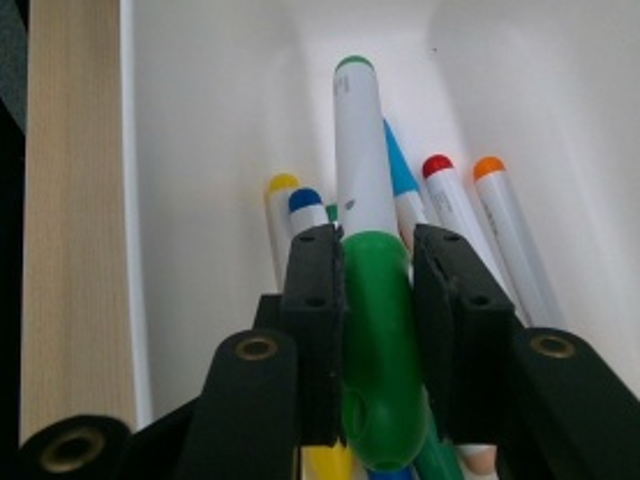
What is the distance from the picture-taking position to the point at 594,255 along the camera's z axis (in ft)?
0.746

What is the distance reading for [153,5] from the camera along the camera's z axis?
0.110 m

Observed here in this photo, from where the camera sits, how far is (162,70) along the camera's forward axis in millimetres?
112

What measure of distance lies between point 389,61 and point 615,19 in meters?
0.105

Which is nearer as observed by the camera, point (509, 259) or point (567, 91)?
point (509, 259)

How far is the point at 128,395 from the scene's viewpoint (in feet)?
0.715

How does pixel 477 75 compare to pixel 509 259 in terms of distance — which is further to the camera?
pixel 477 75

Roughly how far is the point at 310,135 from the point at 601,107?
0.139 meters

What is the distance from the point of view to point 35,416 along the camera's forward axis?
0.713 feet

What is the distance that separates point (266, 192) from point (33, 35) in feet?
0.548

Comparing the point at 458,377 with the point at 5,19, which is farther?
the point at 5,19

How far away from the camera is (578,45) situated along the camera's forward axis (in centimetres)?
23.7

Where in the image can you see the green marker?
(370,301)

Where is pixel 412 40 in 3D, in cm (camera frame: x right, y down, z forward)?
(4.9, -10.6, 26.2)

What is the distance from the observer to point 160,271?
8.9 cm

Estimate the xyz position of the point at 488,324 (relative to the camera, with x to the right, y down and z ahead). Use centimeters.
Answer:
(2.4, 1.2, 7.2)

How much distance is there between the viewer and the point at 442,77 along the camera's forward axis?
0.258 meters

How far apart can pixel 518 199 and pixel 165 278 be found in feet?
0.633
